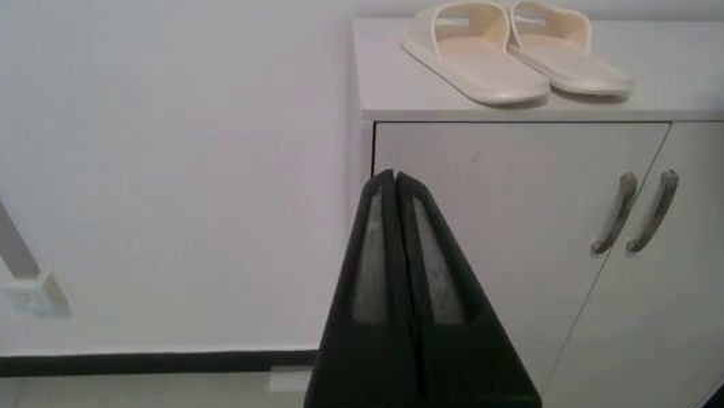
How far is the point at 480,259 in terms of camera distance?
48.8 cm

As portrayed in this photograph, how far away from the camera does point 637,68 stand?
0.490m

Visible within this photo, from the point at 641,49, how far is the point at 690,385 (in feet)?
1.740

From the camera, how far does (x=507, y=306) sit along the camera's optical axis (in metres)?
0.542

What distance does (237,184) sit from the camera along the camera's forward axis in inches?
30.23

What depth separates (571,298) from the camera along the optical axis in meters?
0.543

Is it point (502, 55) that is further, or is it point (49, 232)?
point (49, 232)

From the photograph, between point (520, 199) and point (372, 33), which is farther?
point (372, 33)

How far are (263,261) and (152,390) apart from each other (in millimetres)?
460

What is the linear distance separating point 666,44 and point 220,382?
107.4cm

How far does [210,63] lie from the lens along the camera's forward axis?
0.654 m

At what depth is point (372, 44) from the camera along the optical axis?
51.3cm

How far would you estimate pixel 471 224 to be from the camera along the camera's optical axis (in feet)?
1.494

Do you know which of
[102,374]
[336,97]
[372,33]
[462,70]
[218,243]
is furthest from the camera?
[102,374]

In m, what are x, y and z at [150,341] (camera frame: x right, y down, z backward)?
(-0.482, 0.313, -0.997)

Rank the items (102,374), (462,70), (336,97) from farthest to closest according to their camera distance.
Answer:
(102,374) > (336,97) > (462,70)

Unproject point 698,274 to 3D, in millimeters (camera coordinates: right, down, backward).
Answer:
(410, 87, -537)

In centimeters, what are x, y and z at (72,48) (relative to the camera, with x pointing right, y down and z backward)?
(-41.4, -22.3, -62.6)

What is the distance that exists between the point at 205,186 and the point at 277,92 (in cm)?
21.7

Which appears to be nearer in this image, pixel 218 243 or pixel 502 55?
pixel 502 55

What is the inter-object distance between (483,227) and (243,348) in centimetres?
76.8

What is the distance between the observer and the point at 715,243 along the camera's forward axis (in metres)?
0.505

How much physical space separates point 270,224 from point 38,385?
0.722 meters
